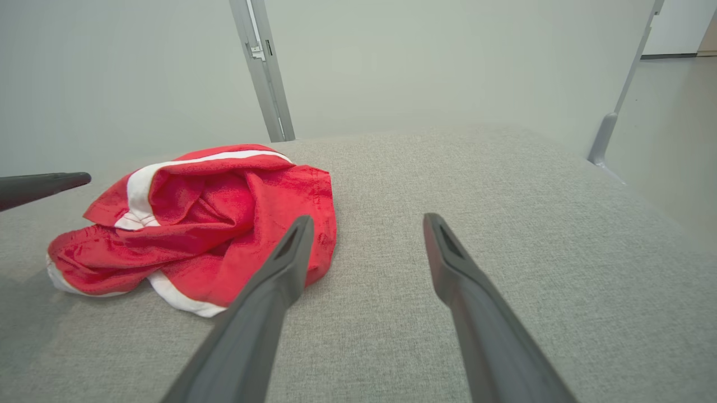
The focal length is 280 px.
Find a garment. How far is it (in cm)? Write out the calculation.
Location: (195, 216)
Edge pixels: (170, 161), (215, 313)
Apparent span = sqrt((215 - 170)^2 + (313 - 161)^2) = 159 px
Physical span: about 12.3 cm
Distance = focal length * physical span / apparent span = 280 * 12.3 / 159 = 21.7 cm
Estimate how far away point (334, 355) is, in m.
0.18
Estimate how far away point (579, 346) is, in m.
0.17
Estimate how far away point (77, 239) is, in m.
0.22
